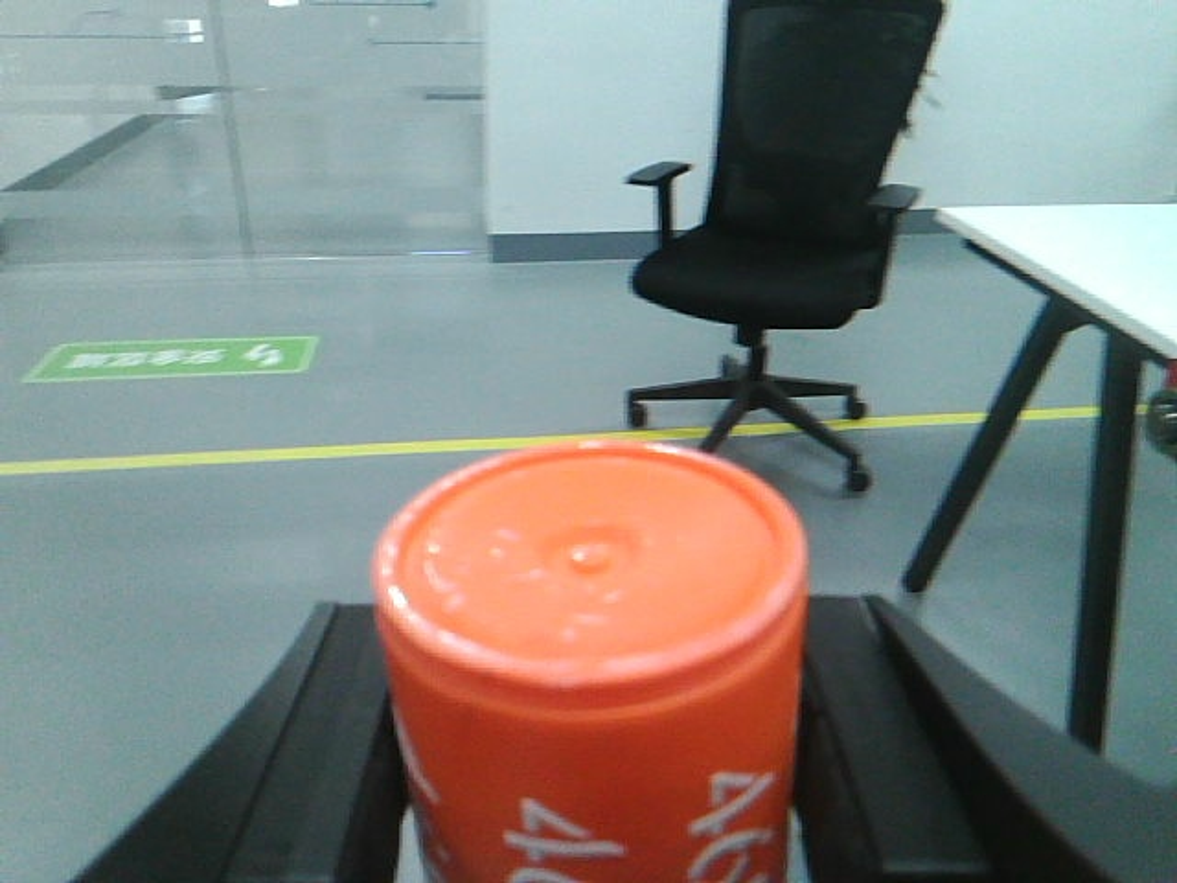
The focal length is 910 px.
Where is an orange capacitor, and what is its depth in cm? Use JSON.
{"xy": [593, 626], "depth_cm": 8.2}
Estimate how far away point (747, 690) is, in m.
0.082
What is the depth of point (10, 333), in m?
2.954
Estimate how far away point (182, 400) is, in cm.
249.8
